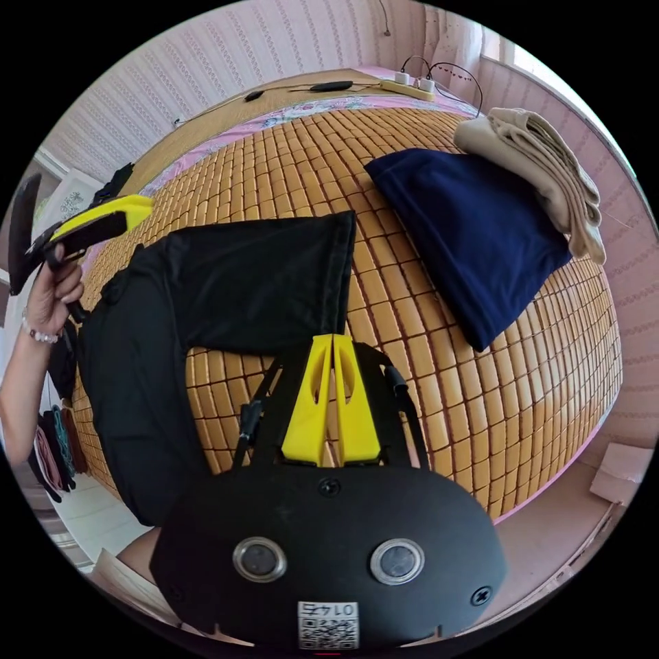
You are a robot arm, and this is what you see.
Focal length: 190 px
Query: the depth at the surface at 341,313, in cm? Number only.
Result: 18.4
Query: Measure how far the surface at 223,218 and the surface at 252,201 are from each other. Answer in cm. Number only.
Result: 5.1
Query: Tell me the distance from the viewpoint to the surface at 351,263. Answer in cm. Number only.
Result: 19.3
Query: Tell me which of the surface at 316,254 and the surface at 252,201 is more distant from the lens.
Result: surface at 252,201
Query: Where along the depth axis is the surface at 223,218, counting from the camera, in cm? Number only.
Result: 23.3
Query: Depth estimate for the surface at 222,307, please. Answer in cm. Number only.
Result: 20.1
